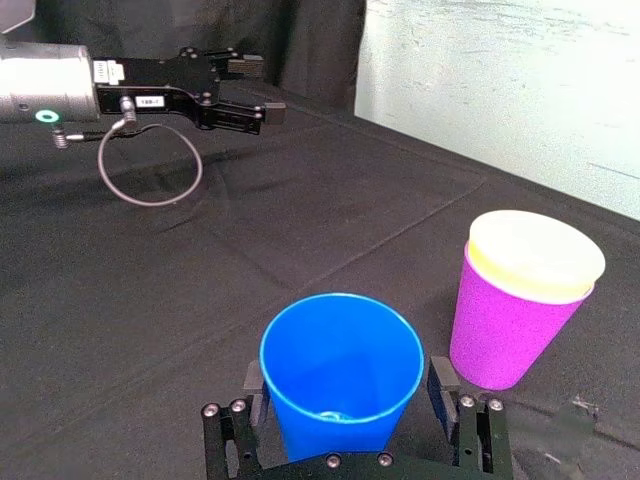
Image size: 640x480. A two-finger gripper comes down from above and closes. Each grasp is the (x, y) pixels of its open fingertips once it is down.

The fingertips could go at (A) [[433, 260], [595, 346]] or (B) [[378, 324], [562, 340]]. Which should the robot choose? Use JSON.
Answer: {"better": "A", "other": "finger_hits_object"}

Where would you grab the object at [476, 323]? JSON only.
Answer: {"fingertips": [[442, 258], [602, 320]]}

